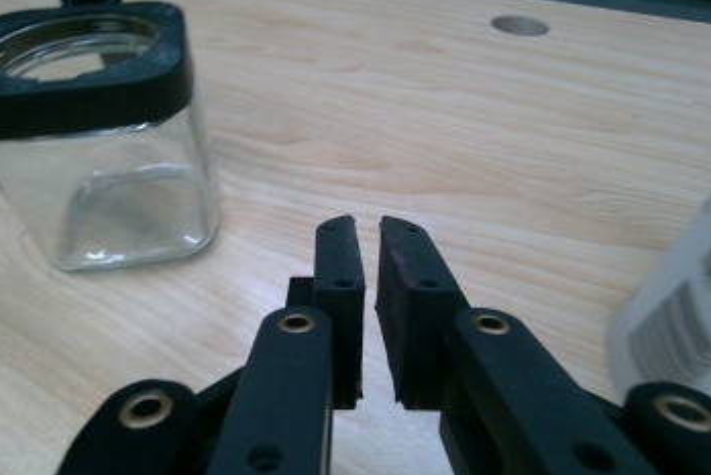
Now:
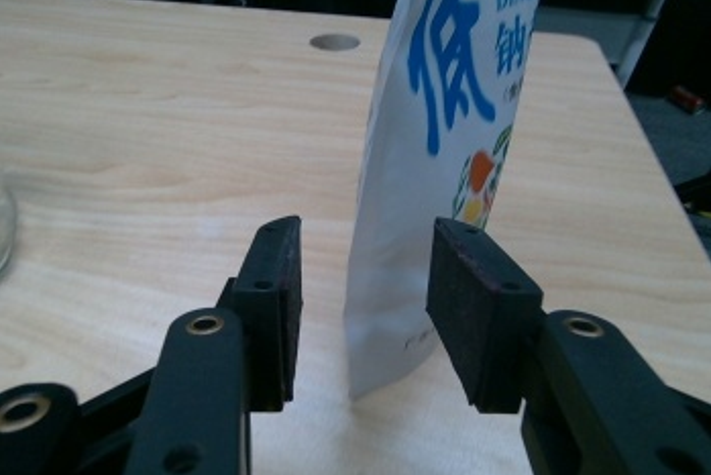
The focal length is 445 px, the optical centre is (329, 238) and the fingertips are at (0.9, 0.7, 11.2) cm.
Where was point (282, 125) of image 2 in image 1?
[478, 115]
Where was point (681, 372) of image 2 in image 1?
out of view
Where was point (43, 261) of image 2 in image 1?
[248, 238]
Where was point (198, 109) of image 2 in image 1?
[382, 86]
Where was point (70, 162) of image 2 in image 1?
[257, 129]
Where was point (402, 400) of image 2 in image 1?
out of view
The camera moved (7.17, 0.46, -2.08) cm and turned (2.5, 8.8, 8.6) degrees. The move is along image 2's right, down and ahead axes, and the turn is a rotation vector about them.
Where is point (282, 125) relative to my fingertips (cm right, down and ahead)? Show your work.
Same point in image 1: (478, 115)
Lens distortion: small
With the camera's turn undone = (478, 115) rotated by (-2.5, -8.8, -8.6) degrees = (387, 125)
Shift in x = 387 - 282 = 105 px
Pixels from centre = 387 - 329 = 58 px
Depth = (focal length * move right - pixels from centre * move ahead) / shift = (445 * 7.17 - 58 * (-2.08)) / 105 = (3190.65 - (-120.64)) / 105 = 3311.29 / 105 = 31.5 cm
Right of the camera = (x - centre x) * depth / focal length = (282 - 329) * 31.5 / 445 = -3.3 cm
Down from the camera = (y - centre y) * depth / focal length = (125 - 238) * 31.5 / 445 = -8.0 cm
From the fingertips = (right, down, depth) - fingertips = (-3.3, -8.0, 31.5) - (0.9, 0.7, 11.2) = (-4.2, -8.7, 20.3) cm
Would the fingertips close on that exact spot? no
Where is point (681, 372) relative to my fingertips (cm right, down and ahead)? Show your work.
Same point in image 1: out of view, so can't triangulate
Depth ~ 16.5 cm
Right of the camera ~ 13.2 cm
Down from the camera ~ 5.0 cm
From the fingertips = (right, down, depth) - fingertips = (13.2, 5.0, 16.5) - (0.9, 0.7, 11.2) = (12.3, 4.3, 5.3) cm
Would the fingertips close on that exact spot? no
